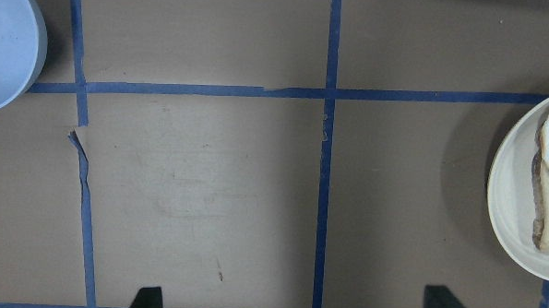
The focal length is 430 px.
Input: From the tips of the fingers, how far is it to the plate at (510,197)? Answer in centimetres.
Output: Around 36.1 centimetres to the plate at (510,197).
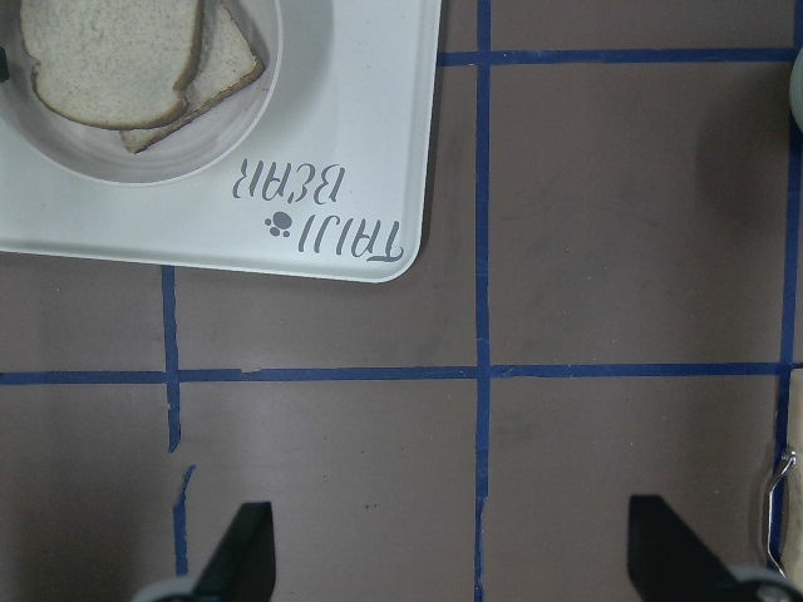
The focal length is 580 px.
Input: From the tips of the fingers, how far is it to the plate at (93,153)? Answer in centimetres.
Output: Around 41.7 centimetres to the plate at (93,153).
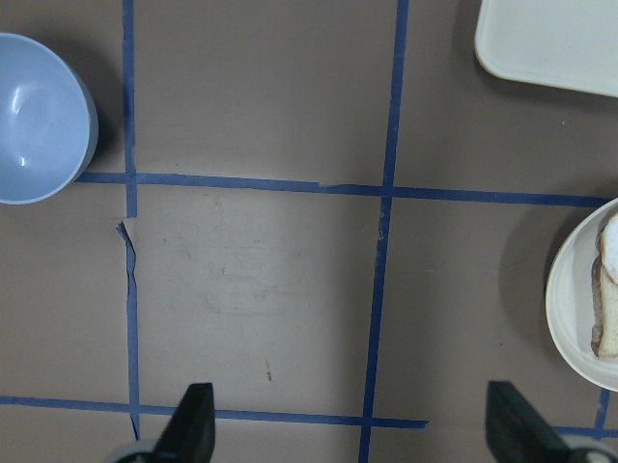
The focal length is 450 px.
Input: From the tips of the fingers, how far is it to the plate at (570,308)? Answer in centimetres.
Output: Around 36.7 centimetres to the plate at (570,308).
